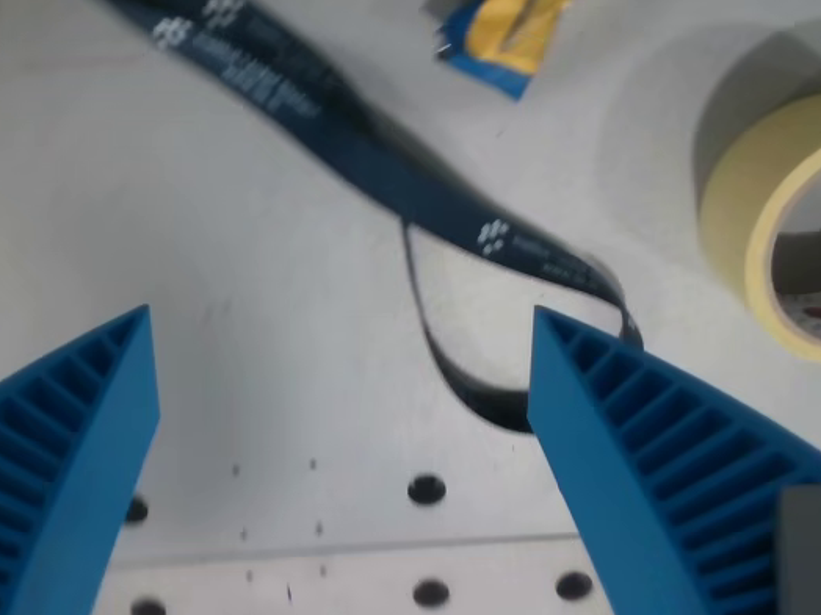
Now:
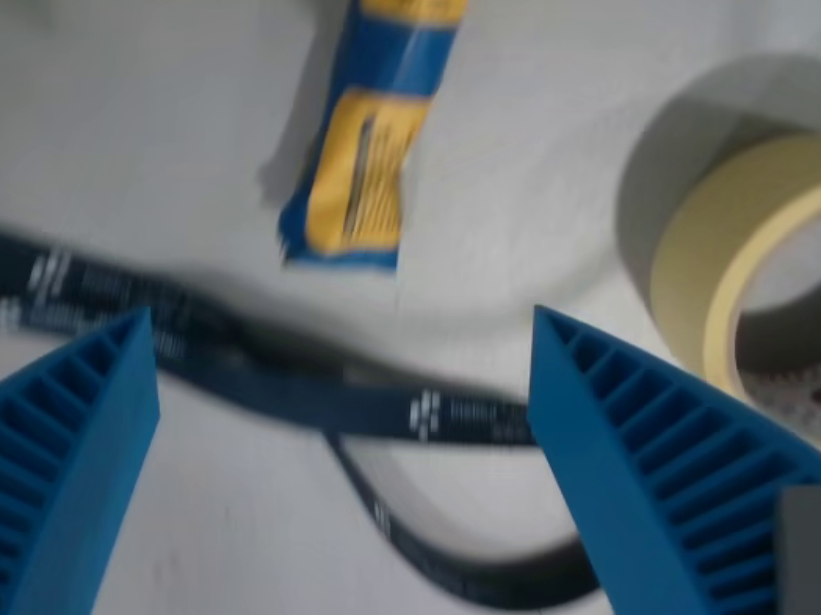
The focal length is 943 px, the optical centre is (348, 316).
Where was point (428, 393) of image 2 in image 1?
[499, 222]
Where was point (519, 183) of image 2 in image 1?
[636, 63]
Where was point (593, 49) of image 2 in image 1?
out of view
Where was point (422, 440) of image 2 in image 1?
[483, 255]
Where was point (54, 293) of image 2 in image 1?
[222, 25]
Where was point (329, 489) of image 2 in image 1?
[382, 283]
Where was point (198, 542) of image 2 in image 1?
[254, 296]
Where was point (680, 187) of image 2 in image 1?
[759, 109]
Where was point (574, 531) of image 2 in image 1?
hidden
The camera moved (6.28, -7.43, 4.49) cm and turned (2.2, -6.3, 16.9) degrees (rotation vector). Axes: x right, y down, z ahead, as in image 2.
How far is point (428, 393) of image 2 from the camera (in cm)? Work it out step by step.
Match in image 1: (499, 222)
Lens distortion: small
Corrected for the turn = (499, 222) rotated by (-2.2, 6.3, -16.9) degrees = (576, 200)
Disparity in y = 200 - 393 = -193 px
Pixels from centre = 200 - 316 = -116 px
Depth = (focal length * move down - pixels from centre * move ahead) / disparity = (943 * (-7.43) - (-116) * 4.49) / (-193) = (-7006.49 - (-520.84)) / (-193) = -6485.65 / (-193) = 33.6 cm
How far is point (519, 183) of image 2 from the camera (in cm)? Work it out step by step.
Match in image 1: (636, 63)
Lens distortion: small
Corrected for the turn = (636, 63) rotated by (-2.2, 6.3, -16.9) degrees = (664, 3)
Disparity in y = 3 - 183 = -180 px
Pixels from centre = 3 - 316 = -313 px
Depth = (focal length * move down - pixels from centre * move ahead) / disparity = (943 * (-7.43) - (-313) * 4.49) / (-180) = (-7006.49 - (-1405.37)) / (-180) = -5601.12 / (-180) = 31.1 cm
